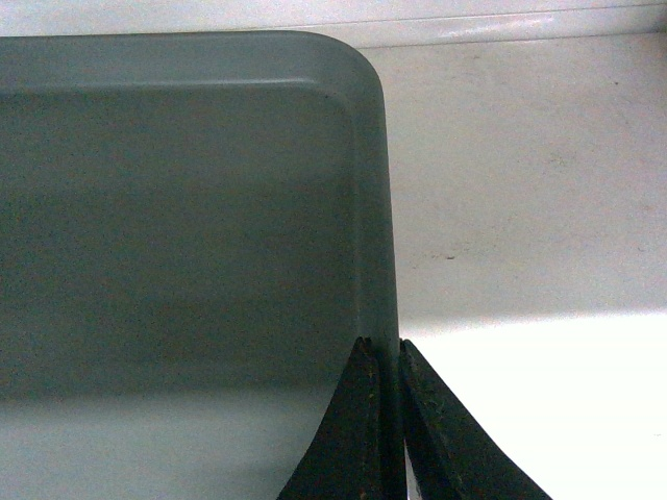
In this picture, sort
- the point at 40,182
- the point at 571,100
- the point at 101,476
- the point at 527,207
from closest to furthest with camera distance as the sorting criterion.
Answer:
the point at 101,476 → the point at 40,182 → the point at 527,207 → the point at 571,100

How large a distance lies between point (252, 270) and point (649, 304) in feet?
0.632

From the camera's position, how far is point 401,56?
30.2cm

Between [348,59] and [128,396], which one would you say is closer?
[128,396]

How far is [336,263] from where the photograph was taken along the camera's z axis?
0.396 ft

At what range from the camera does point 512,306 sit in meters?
0.203

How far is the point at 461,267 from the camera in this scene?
0.214 meters

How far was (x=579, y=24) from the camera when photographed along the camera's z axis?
0.969 ft

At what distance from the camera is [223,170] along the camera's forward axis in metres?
0.139

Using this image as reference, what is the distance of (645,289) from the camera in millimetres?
205

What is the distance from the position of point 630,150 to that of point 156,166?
262 mm

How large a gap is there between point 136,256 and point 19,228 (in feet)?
0.131

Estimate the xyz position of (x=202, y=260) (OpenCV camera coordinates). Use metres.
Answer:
(-0.040, 0.001, 0.122)

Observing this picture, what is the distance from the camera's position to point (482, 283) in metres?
0.210

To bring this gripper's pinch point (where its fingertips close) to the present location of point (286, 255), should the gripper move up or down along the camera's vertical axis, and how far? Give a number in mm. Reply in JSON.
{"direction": "up", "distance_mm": 24}

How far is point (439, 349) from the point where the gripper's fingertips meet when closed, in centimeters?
10.1

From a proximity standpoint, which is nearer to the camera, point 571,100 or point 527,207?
point 527,207

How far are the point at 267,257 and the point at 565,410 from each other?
0.145m

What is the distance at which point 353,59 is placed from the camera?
0.140 meters

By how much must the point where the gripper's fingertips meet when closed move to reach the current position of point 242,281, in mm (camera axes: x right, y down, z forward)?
(-37, -16, 17)

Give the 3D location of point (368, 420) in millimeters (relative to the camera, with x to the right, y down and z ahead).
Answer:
(5, 28, 72)

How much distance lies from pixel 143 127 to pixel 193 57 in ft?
0.102

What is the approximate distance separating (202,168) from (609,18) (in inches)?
12.32

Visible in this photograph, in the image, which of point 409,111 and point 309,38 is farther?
point 409,111

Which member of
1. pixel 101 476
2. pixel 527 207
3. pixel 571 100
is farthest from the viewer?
pixel 571 100

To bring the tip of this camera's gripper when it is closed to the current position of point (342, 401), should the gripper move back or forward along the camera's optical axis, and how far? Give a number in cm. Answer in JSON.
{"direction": "back", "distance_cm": 2.4}

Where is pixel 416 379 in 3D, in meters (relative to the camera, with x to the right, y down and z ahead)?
(0.015, 0.024, 0.082)
